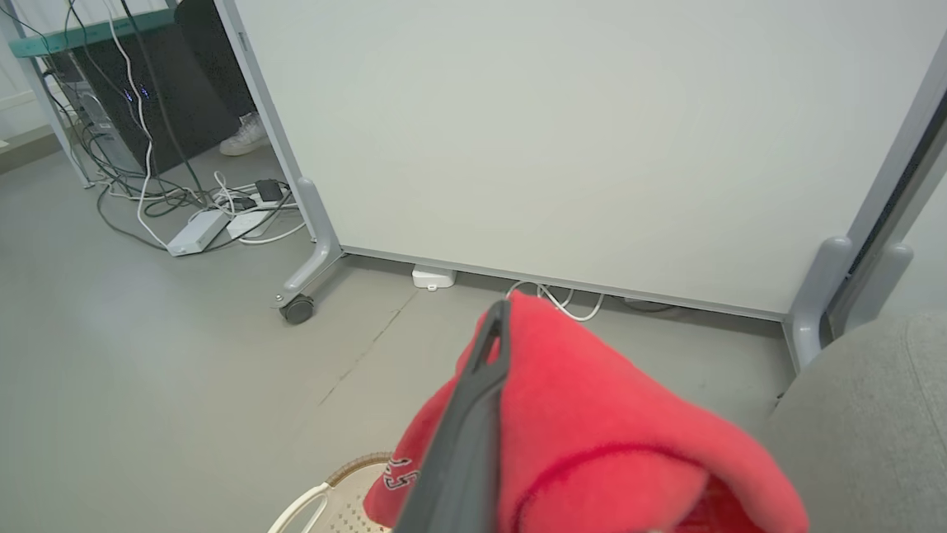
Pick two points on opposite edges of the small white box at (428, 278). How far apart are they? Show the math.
True span ≈ 9.3 cm
Endpoints: (412, 276), (454, 282)
Apparent span = √((454 − 412)² + (282 − 276)²) = 42 px
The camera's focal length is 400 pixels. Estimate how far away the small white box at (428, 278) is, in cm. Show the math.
Distance = focal length × true span ÷ apparent span = 400 × 9.3 ÷ 42 = 88.6 cm
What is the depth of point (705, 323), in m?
0.776
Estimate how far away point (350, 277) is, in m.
0.944
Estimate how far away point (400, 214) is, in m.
0.799
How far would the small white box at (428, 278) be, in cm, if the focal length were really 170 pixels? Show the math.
Distance = focal length × true span ÷ apparent span = 170 × 9.3 ÷ 42 = 37.6 cm
